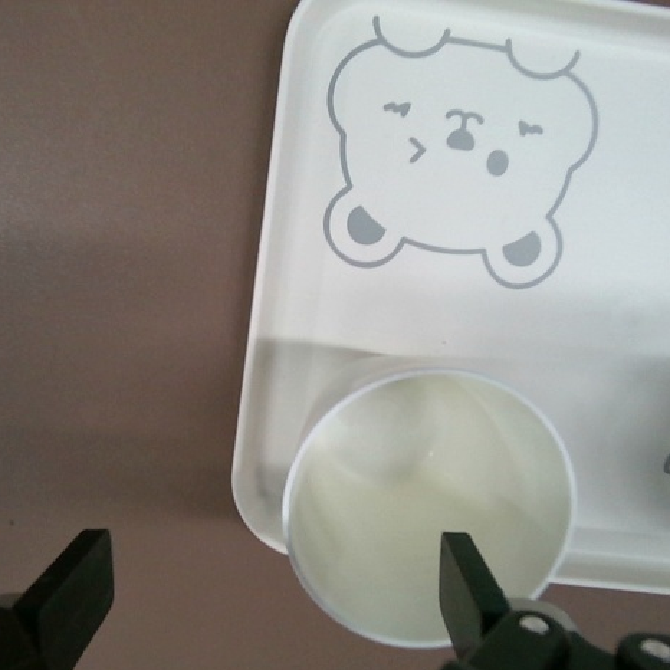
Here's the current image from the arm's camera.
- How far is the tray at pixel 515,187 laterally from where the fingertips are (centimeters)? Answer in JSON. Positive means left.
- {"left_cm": -8.9}
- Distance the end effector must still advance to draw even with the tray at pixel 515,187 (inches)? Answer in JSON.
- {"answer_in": 2.4}
